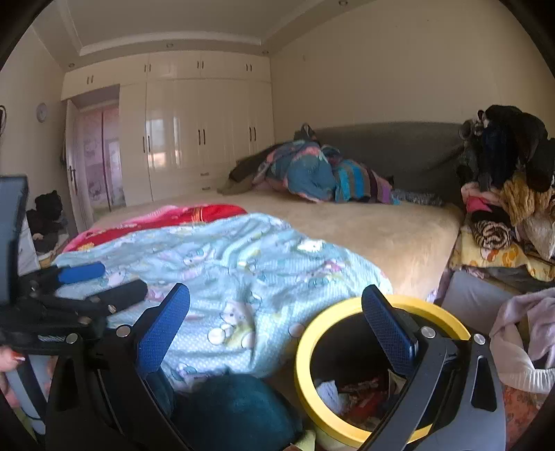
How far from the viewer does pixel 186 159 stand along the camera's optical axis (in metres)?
2.668

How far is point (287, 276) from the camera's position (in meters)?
0.447

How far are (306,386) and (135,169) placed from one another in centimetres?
302.1

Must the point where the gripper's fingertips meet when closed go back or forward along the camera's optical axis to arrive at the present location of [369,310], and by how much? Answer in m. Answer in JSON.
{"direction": "back", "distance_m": 0.025}

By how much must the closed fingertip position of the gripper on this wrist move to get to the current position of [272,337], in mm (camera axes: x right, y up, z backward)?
(-6, -129, -162)

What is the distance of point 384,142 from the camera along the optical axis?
1522 mm

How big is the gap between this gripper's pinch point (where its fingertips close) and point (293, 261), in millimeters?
377

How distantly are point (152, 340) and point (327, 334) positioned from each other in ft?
0.928

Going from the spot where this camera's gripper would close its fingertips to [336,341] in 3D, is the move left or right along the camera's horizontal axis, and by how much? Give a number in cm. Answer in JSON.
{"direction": "right", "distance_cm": 9.9}

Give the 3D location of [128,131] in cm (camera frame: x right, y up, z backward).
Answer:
(-195.0, 127.2, -210.9)

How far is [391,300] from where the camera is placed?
0.317 metres

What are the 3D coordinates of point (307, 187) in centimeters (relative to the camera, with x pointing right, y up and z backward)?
(18.2, 23.3, -121.4)

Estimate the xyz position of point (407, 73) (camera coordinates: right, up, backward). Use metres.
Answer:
(1.185, 1.397, -1.264)

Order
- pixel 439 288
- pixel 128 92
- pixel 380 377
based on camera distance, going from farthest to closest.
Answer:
pixel 128 92 → pixel 439 288 → pixel 380 377

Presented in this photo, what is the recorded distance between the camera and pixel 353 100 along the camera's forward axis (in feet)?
6.164

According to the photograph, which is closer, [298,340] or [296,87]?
[298,340]

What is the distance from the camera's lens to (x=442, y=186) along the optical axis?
1131mm

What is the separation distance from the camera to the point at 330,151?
5.244 feet

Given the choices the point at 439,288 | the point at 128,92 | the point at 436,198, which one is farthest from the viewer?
the point at 128,92

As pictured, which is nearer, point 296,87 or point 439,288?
point 439,288

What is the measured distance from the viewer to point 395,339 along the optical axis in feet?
0.250

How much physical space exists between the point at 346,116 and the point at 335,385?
2372 mm

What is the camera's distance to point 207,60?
234.4 centimetres

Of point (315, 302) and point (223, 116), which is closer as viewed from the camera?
point (315, 302)

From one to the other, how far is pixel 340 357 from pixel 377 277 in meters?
0.223

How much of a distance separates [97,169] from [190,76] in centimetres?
216.3

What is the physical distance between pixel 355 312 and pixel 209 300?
0.265 m
